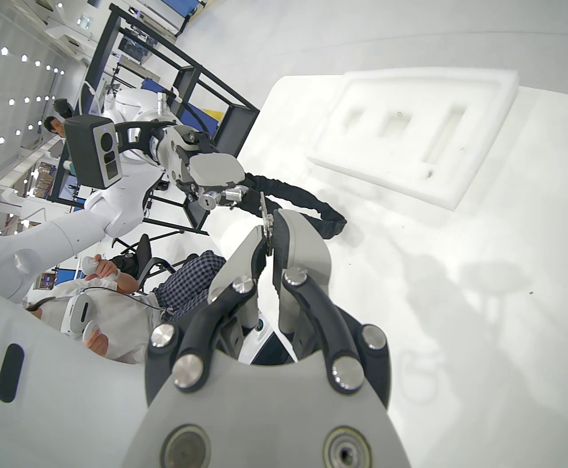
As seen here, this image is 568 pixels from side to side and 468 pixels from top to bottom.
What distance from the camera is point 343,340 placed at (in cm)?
6.4

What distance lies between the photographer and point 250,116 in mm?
1142

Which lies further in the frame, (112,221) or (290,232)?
(112,221)

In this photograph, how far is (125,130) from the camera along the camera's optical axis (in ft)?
0.84

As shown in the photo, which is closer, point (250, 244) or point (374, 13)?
point (250, 244)

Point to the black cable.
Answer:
[301, 203]

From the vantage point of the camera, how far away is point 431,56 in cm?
93.0

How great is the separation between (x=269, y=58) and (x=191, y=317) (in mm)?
2431

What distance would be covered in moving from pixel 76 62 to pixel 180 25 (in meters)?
2.51

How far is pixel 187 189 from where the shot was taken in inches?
10.43

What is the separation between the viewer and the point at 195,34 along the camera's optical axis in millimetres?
4223

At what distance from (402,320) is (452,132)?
302 mm

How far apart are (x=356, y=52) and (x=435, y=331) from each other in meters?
1.58

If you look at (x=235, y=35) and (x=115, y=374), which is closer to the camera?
(x=115, y=374)

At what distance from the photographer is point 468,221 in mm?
290

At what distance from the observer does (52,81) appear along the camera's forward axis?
4164 millimetres

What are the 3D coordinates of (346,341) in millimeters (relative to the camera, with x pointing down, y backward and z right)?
(37, -64, 22)

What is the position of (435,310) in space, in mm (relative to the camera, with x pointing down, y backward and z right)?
(131, -295, 238)
